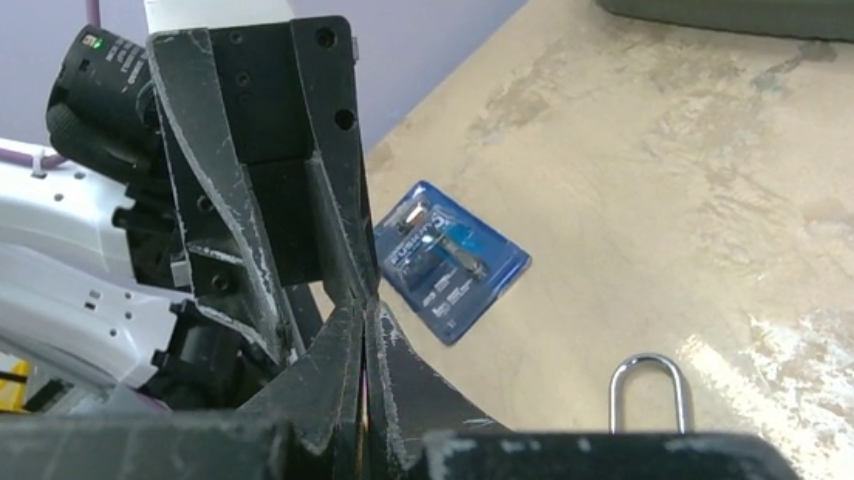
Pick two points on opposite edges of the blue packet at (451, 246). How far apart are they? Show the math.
Real span ≈ 10.3 cm
Opposite edges: (403, 297), (479, 218)
Span in pixels = √((479 - 403)² + (297 - 218)²) = 110 px
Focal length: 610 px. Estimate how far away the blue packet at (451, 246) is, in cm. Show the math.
Distance from the camera = focal length × real span / span in pixels = 610 × 10.3 / 110 = 57.1 cm
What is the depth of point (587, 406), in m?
0.40
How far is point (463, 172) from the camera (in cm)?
62.6
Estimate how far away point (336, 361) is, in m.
0.10
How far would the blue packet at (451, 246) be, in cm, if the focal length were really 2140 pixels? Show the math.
Distance from the camera = focal length × real span / span in pixels = 2140 × 10.3 / 110 = 200.4 cm
